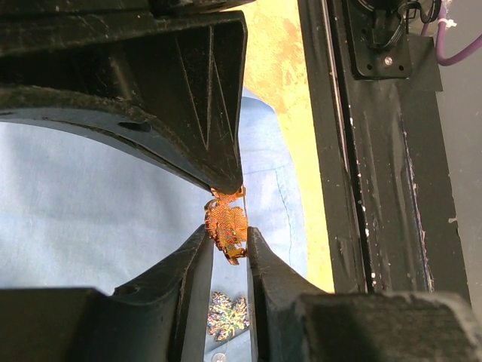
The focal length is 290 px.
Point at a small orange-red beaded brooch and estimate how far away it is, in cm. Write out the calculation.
Position in the image: (227, 222)
Opposite edges: (224, 195), (228, 261)
Span in the image = √((228 − 224)² + (261 − 195)²) = 66 px
Real span ≈ 3.1 cm
Depth = focal length × real span / span in the image = 290 × 3.1 / 66 = 13.6 cm
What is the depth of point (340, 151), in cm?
30.4
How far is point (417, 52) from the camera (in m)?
0.332
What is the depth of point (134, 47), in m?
0.087
